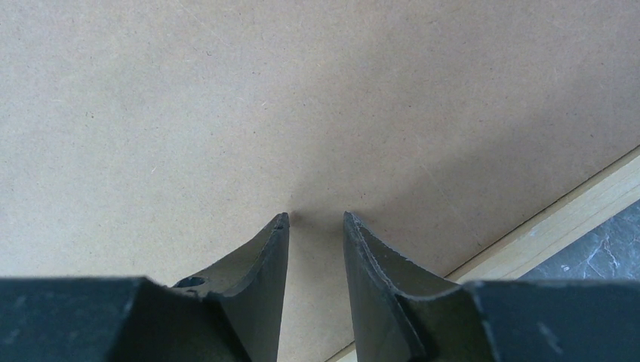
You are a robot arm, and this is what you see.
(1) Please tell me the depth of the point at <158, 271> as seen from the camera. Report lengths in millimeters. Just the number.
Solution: 168
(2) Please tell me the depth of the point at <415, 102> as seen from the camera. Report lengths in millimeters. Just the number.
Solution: 140
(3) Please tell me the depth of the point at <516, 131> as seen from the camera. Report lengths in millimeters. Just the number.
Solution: 136
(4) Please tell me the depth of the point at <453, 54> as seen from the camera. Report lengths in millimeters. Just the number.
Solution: 135
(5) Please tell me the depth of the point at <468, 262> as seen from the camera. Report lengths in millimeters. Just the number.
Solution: 148
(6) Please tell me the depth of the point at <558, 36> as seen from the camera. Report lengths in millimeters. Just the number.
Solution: 129
